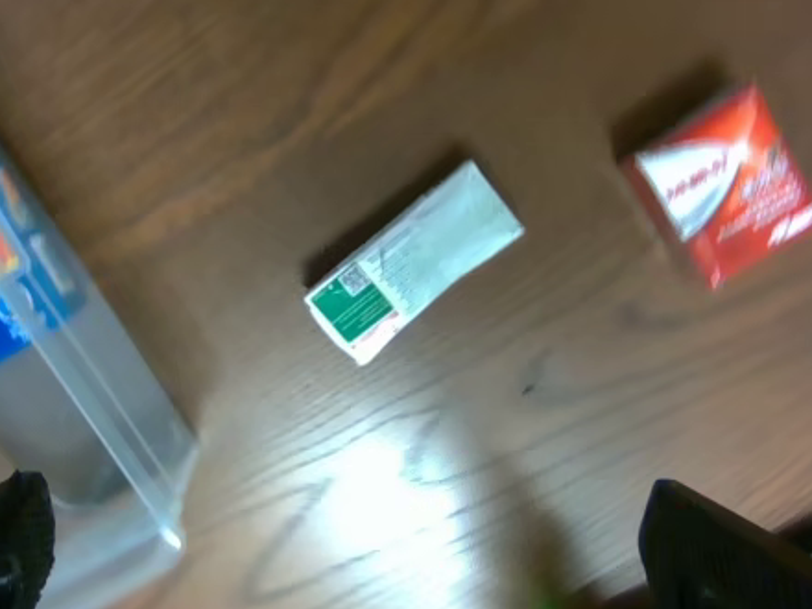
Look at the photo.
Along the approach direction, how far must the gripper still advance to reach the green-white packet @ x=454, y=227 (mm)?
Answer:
about 244 millimetres
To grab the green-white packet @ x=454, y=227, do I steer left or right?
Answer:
right
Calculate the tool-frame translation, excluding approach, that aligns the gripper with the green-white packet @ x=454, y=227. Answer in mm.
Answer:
right by 58 millimetres and down by 25 millimetres
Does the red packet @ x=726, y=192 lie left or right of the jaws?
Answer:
right
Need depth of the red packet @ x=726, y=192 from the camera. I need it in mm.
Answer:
about 320 millimetres
